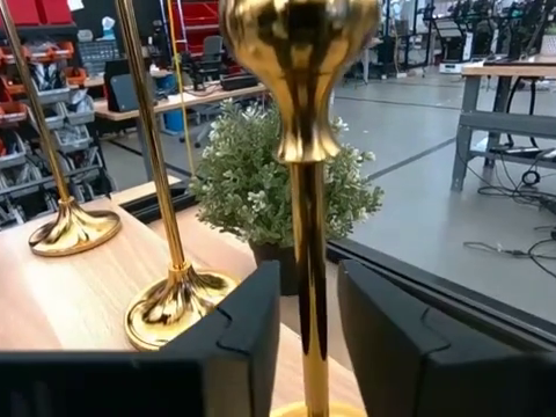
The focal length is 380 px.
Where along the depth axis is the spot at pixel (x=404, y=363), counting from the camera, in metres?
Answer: 0.063 metres
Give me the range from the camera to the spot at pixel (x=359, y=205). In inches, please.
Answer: 14.1 inches
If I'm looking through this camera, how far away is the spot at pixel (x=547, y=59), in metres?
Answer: 2.297 metres
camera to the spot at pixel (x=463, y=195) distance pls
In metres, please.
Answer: 2.660 metres
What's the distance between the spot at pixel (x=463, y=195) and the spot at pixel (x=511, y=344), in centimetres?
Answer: 257.7 centimetres
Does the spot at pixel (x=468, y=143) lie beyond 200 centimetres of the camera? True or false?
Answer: true
